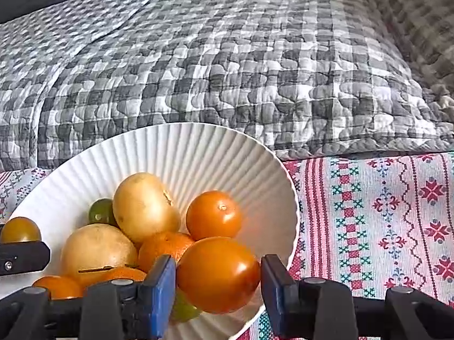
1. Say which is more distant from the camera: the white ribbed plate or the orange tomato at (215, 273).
the white ribbed plate
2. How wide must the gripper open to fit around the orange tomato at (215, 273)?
2.9 centimeters
